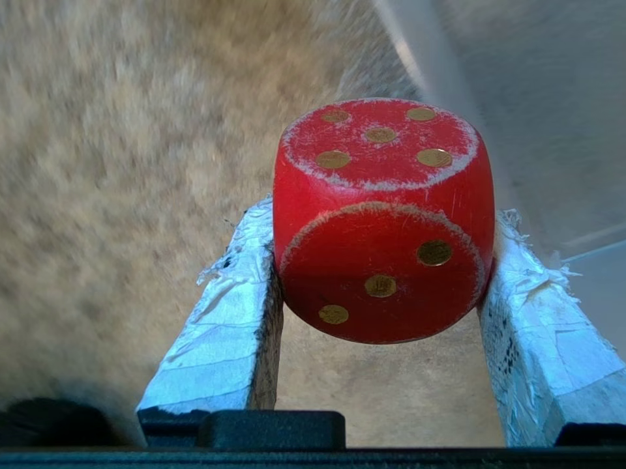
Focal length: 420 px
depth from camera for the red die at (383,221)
8.5 centimeters

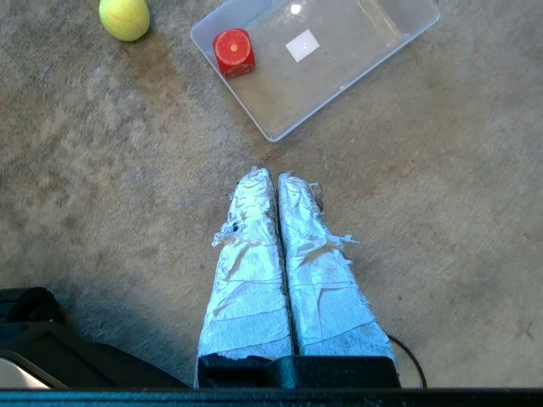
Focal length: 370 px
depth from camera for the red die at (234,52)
47.9 centimeters

